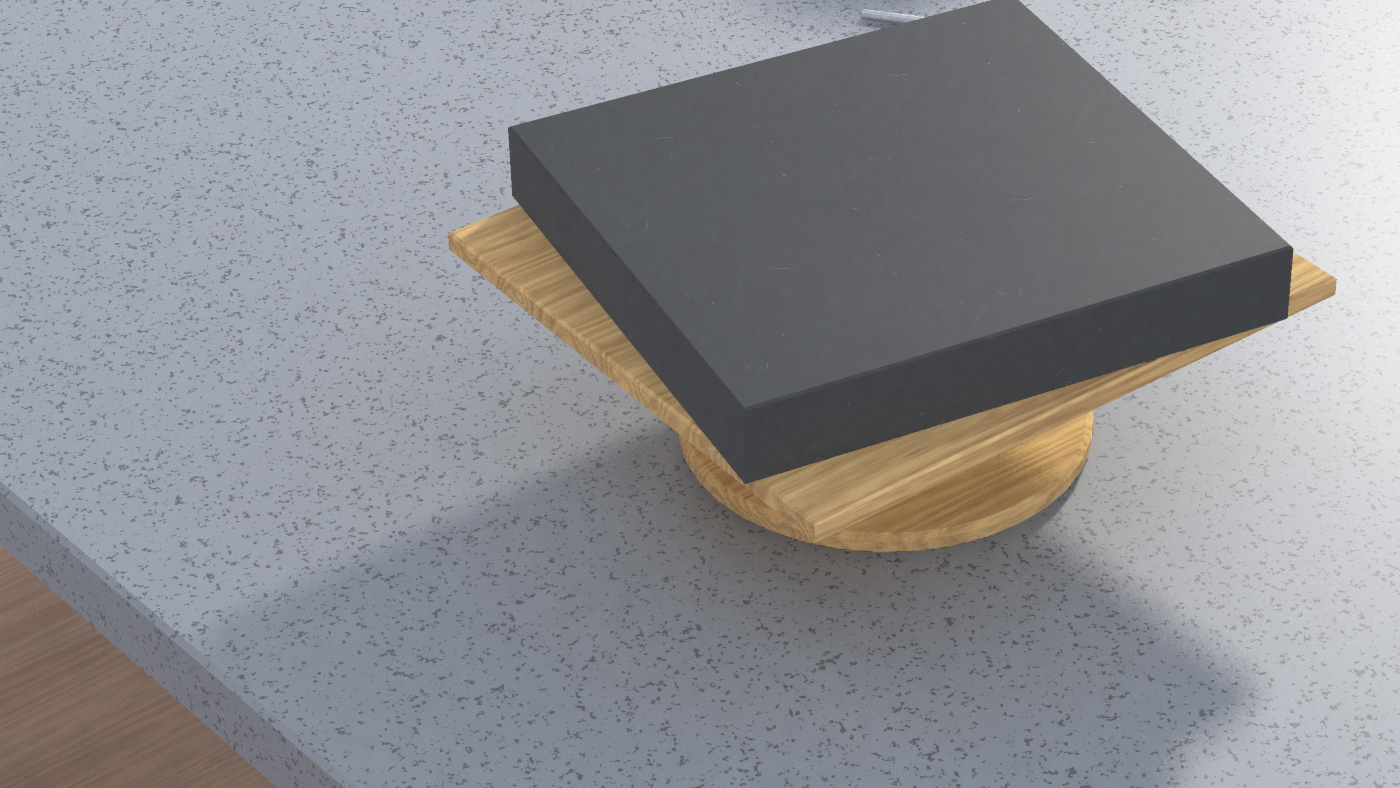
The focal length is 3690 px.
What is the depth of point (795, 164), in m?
1.179
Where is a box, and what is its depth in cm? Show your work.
Pixel: (892, 233)
Edges: (606, 311), (1172, 139)
Size in the image = sqrt((1172 - 606)^2 + (311 - 139)^2) = 592 px
True size ≈ 19.2 cm
Depth = focal length * true size / size in the image = 3690 * 19.2 / 592 = 119.7 cm
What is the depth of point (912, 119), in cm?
119.9
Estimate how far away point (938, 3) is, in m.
1.455
